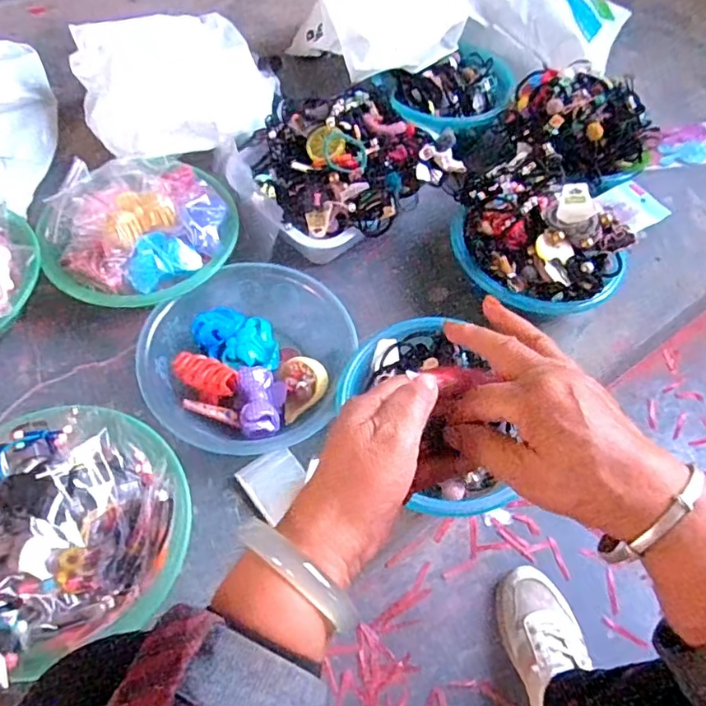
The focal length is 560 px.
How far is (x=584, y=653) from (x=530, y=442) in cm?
53.3

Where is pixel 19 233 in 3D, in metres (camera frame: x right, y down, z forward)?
(-0.411, -0.148, 0.692)

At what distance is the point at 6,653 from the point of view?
457 millimetres

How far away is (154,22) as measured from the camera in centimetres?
84.9

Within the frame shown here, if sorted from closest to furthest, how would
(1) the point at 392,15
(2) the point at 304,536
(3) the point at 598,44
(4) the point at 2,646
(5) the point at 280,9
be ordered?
(2) the point at 304,536, (4) the point at 2,646, (1) the point at 392,15, (3) the point at 598,44, (5) the point at 280,9

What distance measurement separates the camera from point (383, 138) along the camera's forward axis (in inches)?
29.86

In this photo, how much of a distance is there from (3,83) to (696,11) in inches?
60.00

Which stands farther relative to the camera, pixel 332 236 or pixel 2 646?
pixel 332 236

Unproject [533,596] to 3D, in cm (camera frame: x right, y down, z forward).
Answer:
(23.1, 31.1, 71.8)

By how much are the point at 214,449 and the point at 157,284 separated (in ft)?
0.70

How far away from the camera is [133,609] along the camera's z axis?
49.6 cm

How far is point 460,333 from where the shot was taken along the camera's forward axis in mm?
351

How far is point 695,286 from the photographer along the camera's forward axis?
2.682 feet

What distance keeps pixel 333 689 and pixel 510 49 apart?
99.0 cm

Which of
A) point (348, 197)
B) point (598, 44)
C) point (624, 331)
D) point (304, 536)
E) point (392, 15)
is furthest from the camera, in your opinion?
point (598, 44)

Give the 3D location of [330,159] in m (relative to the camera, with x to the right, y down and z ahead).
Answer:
(-0.029, -0.245, 0.709)

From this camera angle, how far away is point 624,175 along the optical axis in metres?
0.84

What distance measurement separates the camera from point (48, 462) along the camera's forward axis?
0.51 m

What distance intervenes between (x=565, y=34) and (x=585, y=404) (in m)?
0.86

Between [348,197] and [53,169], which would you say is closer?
[348,197]

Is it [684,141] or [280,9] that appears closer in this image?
[684,141]

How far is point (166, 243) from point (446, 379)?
45.4 cm

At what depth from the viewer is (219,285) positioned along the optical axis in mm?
701
